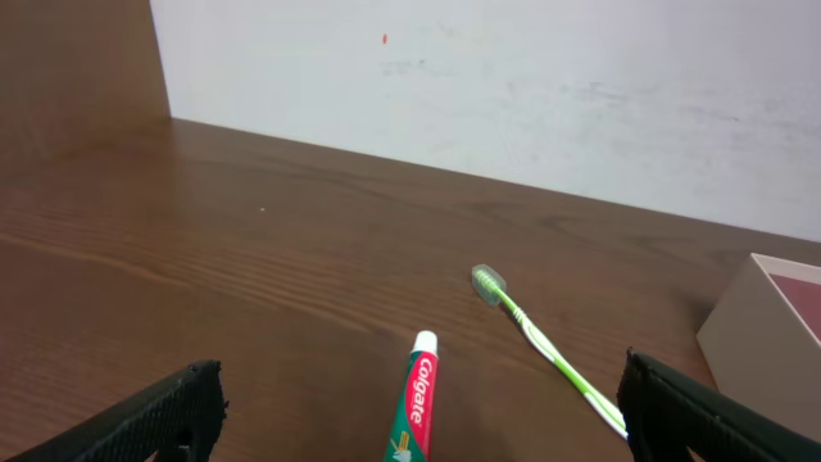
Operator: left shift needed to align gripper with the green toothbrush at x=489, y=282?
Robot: No.
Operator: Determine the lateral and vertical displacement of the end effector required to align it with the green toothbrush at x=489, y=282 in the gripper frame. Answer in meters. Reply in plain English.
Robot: The gripper should go 0.066 metres right and 0.129 metres down.
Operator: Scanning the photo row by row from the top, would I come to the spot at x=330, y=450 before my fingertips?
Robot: No.
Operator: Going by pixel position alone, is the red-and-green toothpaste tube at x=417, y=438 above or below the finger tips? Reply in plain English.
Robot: In the shot, the red-and-green toothpaste tube at x=417, y=438 is below the finger tips.
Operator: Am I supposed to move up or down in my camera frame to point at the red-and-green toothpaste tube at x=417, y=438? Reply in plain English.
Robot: Move the hand down.
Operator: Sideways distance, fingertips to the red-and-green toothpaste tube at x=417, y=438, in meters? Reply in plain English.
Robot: About 0.003 metres right, I think.
